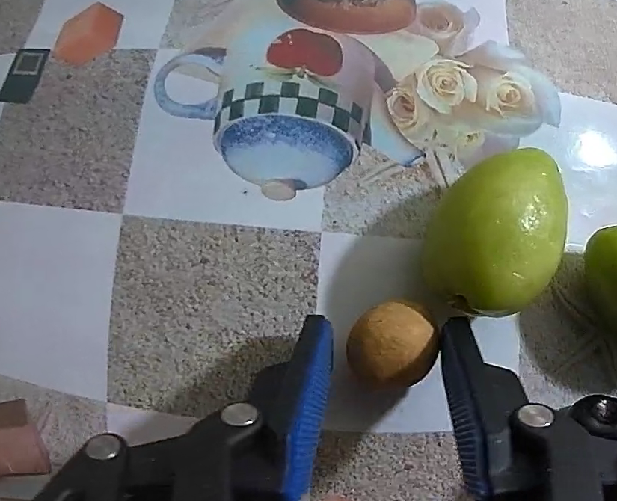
The spot at column 540, row 100 appears at a camera distance of 149 mm.
Of the spot at column 512, row 283 and the spot at column 419, row 69, the more remote from the camera is the spot at column 419, row 69.
In camera coordinates, the spot at column 470, row 213 has a depth of 112 mm.
In this image, the depth of the spot at column 181, row 371 is roughly 137 mm.
The picture puts the spot at column 161, row 179 at a depth of 146 mm.
